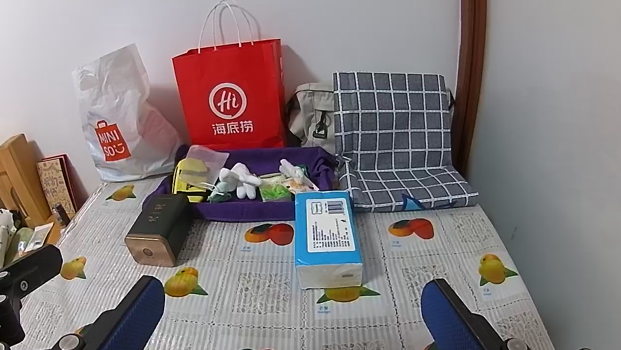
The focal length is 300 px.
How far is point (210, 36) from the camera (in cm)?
65.8
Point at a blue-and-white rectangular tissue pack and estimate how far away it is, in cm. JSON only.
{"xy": [326, 238], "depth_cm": 41.4}
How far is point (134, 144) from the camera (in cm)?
60.5
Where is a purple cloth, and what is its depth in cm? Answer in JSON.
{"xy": [261, 161], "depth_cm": 69.2}
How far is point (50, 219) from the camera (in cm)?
87.1
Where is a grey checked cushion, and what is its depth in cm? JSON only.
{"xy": [391, 121], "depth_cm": 60.1}
